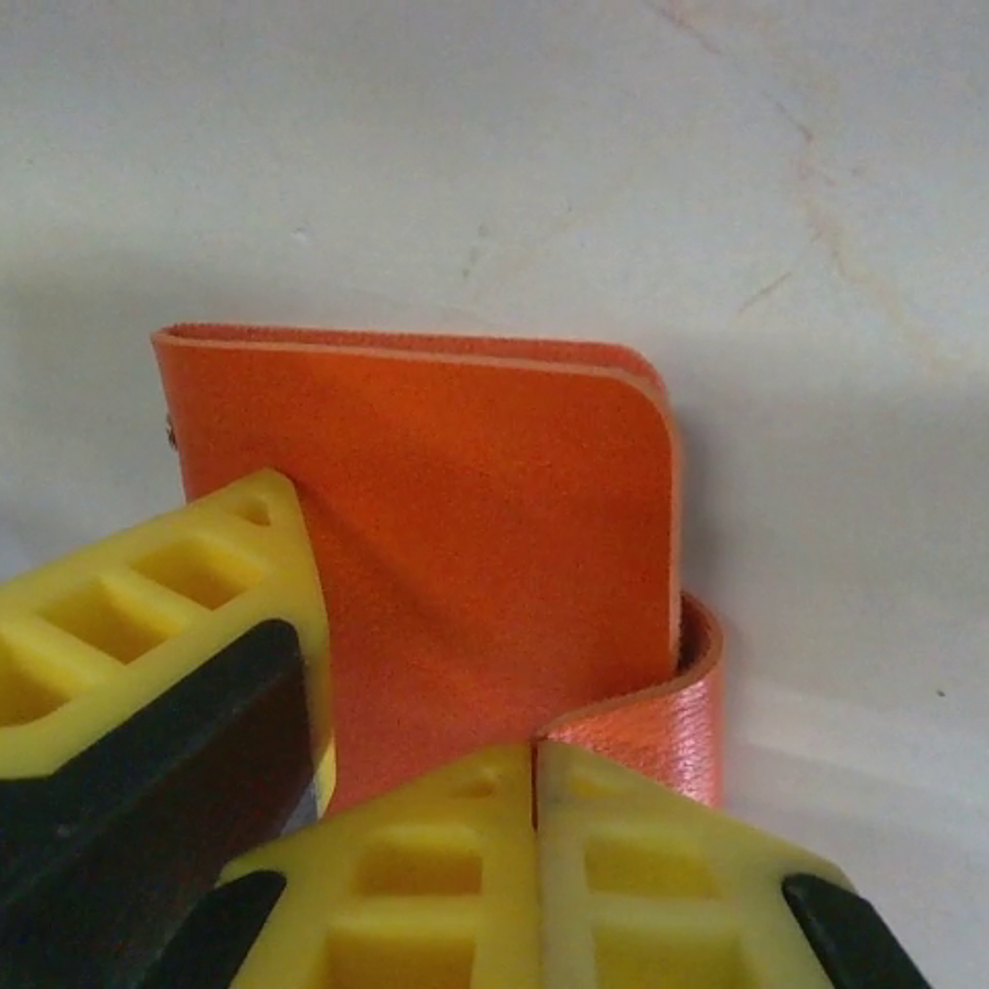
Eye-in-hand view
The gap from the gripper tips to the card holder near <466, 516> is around 32mm.
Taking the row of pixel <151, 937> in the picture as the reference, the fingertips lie above it.
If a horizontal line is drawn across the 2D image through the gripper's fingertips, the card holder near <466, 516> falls above it.
